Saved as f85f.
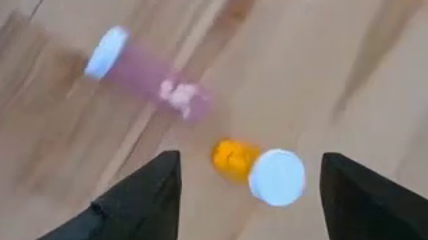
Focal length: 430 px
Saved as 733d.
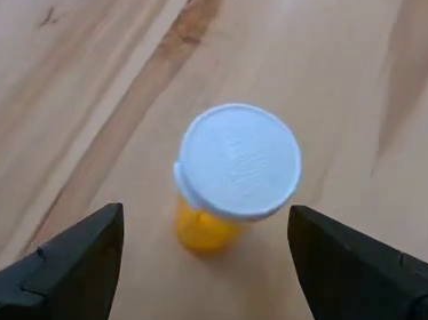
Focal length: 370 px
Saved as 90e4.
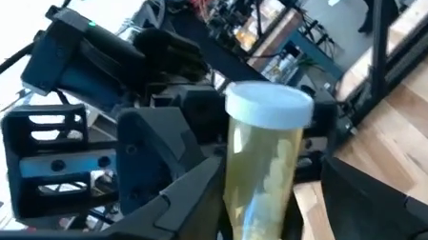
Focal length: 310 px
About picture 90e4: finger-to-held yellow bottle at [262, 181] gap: 0.4 inches.
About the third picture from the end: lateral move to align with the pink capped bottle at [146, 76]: Left by 2.0 inches.
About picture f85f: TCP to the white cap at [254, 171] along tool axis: 3.2 inches.
